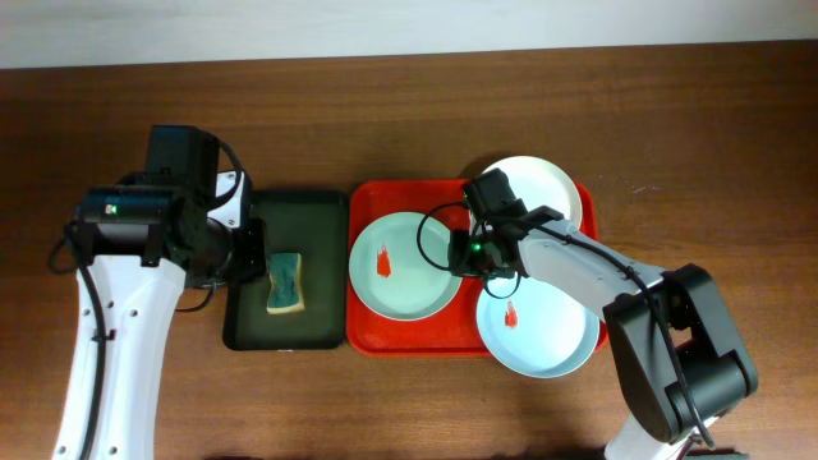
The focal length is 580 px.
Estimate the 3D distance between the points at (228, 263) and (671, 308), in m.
0.420
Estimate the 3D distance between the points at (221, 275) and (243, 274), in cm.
2.2
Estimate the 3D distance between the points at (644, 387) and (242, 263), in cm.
40.0
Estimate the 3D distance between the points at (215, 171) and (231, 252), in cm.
8.6
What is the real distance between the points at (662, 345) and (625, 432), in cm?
18.7
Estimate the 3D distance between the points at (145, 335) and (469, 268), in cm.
50.3
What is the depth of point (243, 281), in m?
0.626
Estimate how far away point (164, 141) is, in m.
0.509
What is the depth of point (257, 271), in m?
0.605
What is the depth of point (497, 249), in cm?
68.0
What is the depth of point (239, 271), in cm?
60.7
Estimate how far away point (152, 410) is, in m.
0.429
